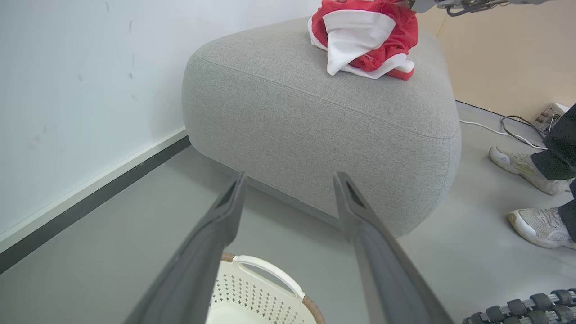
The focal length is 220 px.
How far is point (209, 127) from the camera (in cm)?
45.3
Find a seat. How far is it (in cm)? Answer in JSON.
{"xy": [315, 126], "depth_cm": 36.1}
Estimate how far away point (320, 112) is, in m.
0.354
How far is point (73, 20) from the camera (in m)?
0.340
